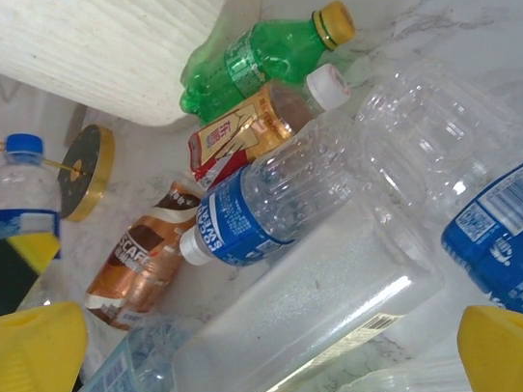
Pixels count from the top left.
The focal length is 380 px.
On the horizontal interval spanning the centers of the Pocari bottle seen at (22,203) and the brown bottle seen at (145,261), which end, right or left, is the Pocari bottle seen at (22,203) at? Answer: left
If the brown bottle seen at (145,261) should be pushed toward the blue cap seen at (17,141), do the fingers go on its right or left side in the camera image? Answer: right
